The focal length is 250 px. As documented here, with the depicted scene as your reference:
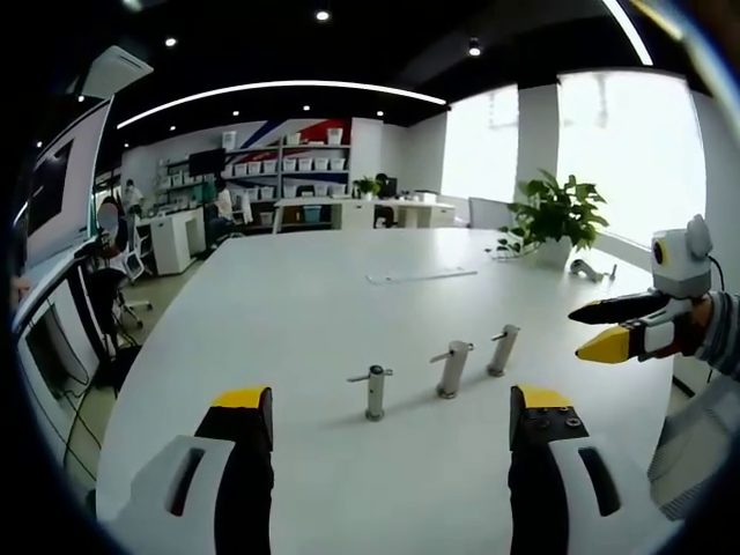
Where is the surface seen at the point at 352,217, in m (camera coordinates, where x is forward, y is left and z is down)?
(2.839, 0.400, -0.780)

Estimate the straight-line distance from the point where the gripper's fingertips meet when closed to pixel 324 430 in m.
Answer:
0.123

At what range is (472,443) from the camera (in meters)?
0.182

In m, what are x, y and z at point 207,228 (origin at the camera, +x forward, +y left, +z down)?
(2.936, 2.709, -0.834)

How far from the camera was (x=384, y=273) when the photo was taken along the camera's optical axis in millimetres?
586

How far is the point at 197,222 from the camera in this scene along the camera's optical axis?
270.3 cm

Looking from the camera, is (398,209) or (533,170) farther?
(398,209)

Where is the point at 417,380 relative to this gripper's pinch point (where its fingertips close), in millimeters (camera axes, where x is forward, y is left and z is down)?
(148, -34, 54)

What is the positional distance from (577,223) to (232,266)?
110.0cm

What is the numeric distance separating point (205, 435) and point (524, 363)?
0.351 meters

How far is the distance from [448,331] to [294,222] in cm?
464.2

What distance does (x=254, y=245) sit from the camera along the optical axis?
0.788m

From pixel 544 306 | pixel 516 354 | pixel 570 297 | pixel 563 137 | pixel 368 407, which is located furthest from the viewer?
pixel 563 137

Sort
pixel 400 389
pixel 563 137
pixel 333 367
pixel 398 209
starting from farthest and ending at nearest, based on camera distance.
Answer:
pixel 398 209, pixel 563 137, pixel 333 367, pixel 400 389

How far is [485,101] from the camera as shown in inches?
115.59

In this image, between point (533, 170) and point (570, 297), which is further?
point (533, 170)

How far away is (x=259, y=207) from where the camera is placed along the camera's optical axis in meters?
4.402

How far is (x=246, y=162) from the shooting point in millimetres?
4058

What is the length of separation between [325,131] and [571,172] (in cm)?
482.7

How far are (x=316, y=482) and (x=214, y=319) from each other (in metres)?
0.318

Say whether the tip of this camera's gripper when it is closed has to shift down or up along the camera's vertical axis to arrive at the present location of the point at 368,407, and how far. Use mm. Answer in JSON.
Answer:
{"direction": "down", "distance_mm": 58}

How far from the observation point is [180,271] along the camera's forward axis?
2.304 metres

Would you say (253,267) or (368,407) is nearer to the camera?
(368,407)

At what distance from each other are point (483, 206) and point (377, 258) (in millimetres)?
1344

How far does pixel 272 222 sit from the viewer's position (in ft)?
14.952

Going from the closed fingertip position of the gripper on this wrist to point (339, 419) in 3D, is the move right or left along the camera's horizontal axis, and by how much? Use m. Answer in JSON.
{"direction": "left", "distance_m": 0.048}

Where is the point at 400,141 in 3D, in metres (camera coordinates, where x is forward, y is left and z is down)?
(5.229, -0.366, -3.434)
